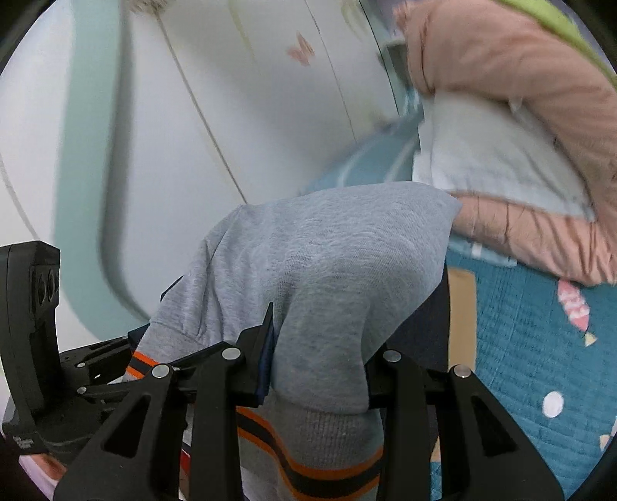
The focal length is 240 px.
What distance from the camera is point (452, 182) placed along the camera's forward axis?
31.4 centimetres

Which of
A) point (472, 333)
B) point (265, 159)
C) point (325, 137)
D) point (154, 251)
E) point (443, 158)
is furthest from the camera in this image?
point (325, 137)

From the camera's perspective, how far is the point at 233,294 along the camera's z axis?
0.528 feet

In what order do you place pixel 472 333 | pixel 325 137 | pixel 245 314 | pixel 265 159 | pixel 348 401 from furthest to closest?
1. pixel 325 137
2. pixel 265 159
3. pixel 472 333
4. pixel 245 314
5. pixel 348 401

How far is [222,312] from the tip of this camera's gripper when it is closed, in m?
0.068

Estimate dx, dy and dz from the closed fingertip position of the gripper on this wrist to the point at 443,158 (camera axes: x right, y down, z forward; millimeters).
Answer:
(215, -185, 187)

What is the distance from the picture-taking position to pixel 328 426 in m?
0.074

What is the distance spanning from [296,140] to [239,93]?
0.185 metres

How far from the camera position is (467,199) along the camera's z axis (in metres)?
0.318

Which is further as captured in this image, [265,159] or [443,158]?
[265,159]

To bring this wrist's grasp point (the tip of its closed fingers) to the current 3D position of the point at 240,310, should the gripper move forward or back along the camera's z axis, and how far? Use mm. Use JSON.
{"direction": "forward", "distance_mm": 23}

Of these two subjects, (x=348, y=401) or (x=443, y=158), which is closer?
(x=348, y=401)

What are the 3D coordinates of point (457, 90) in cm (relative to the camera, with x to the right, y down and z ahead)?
(27.8, -30.1, 30.3)

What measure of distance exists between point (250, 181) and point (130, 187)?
0.836ft

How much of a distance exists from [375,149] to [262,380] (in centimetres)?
59.6

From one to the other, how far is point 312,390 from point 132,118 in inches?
18.19

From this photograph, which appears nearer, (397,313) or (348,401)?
(348,401)

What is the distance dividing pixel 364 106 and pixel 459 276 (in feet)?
2.081

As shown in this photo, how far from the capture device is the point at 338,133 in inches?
24.40

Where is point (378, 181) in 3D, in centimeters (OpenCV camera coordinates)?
(15.5, -15.4, 49.1)

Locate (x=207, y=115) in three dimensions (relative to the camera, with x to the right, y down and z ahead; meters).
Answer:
(-0.194, -0.263, 0.377)

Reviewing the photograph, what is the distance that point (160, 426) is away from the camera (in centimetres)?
4.4

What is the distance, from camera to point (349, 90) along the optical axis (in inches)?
23.19

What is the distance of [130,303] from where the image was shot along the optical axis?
14.14 inches

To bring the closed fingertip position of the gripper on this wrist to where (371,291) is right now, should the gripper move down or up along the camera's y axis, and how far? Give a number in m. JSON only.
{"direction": "up", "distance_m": 0.020}

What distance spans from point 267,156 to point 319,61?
32.4cm

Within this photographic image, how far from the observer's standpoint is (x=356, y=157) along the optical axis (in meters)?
0.556
